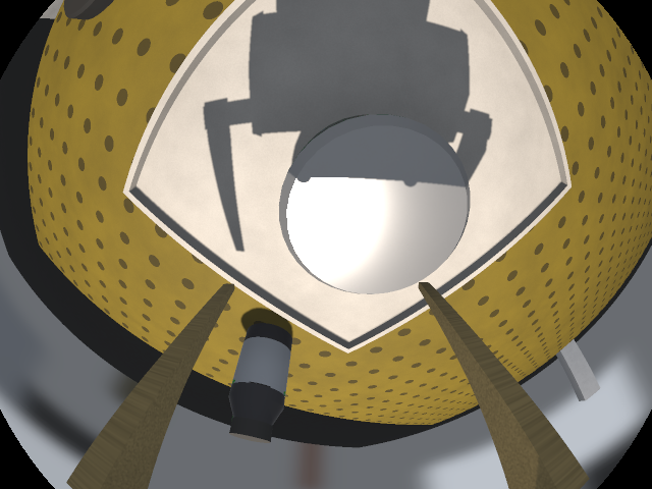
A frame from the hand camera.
What distance is pixel (299, 183) from the camera at? Round it. I'd estimate 8 centimetres.
How far into the scene is the bottle at (260, 382), counting from the camera? Round it. The bottle at (260, 382) sits about 14 centimetres away.
How far away does the can at (374, 204) sit from the point where this was shot? Round it. Its depth is about 8 centimetres.
Where along the depth axis is pixel (269, 268), counting from the camera? Round it. Pixel (269, 268) sits about 15 centimetres away.
distance camera the tray at (314, 83)
Round it. It's about 9 centimetres away.
Tell which is farther away: pixel (95, 257) or pixel (390, 225). Probably pixel (95, 257).
